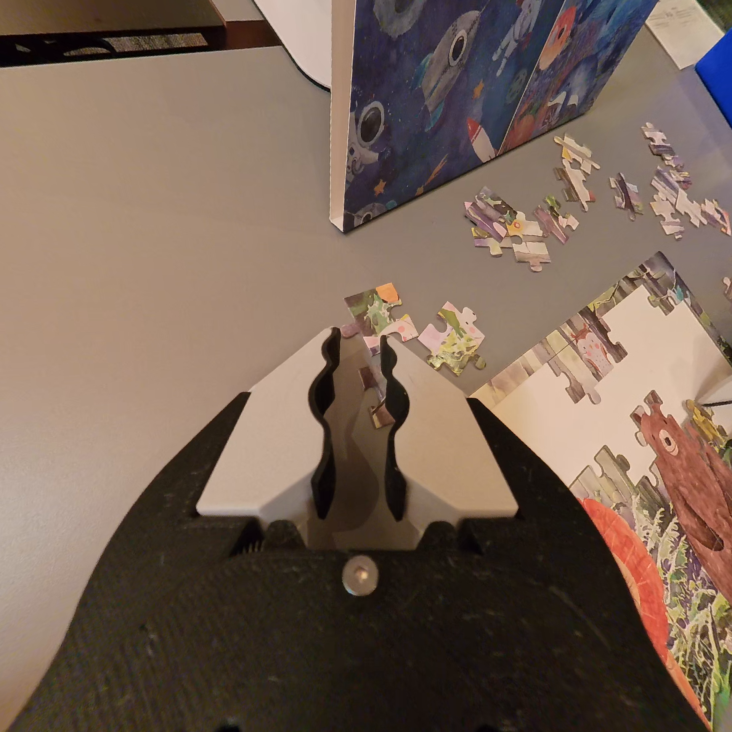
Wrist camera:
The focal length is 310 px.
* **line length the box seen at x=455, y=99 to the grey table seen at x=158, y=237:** 163 mm
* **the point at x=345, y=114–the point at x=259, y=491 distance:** 141 mm
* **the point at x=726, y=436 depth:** 228 mm
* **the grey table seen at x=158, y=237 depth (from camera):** 143 mm
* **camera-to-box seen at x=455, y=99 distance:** 158 mm
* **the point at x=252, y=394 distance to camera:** 94 mm
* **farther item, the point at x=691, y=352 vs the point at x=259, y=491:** the point at x=691, y=352
